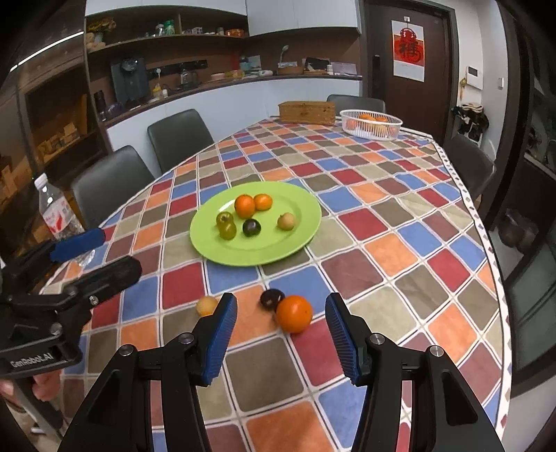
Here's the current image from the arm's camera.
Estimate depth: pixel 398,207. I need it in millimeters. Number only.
371
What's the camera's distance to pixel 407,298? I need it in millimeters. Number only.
234
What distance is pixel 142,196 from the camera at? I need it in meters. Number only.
0.509
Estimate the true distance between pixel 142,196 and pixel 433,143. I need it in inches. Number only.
43.2
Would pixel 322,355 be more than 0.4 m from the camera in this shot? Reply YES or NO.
NO.
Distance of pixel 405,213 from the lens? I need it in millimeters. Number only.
357
